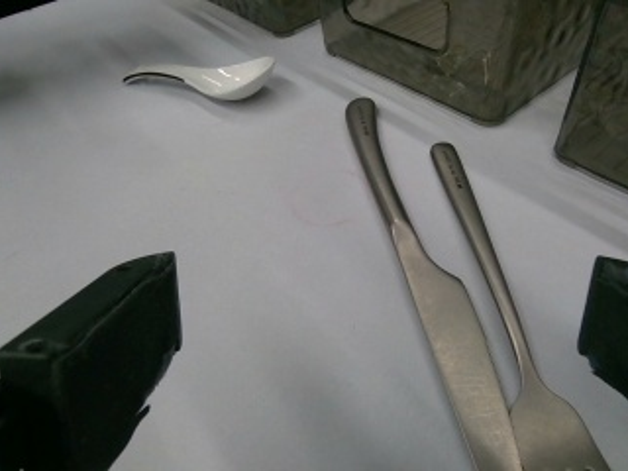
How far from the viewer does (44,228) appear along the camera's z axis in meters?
0.233

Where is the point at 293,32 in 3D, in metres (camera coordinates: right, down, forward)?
(-0.016, -0.162, 0.340)

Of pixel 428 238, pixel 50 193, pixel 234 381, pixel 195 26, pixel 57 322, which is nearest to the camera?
pixel 57 322

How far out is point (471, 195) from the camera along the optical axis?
7.61 inches

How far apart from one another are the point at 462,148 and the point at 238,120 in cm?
13.7

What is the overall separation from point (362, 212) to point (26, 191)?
201mm

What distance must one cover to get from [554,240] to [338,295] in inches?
3.63

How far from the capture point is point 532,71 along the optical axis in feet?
0.708

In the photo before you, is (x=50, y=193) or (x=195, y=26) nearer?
(x=50, y=193)

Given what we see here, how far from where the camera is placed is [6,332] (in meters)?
0.191

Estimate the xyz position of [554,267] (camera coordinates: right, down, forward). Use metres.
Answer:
(0.095, 0.013, 0.163)

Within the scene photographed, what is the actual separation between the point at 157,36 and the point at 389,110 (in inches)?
9.70

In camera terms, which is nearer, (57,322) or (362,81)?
(57,322)

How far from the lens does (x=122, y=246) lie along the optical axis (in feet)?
0.701

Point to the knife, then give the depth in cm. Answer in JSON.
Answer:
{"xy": [424, 285], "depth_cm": 16.8}

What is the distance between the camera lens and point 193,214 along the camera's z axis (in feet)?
0.721

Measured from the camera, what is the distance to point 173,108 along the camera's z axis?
0.294 m

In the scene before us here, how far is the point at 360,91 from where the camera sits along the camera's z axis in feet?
0.884
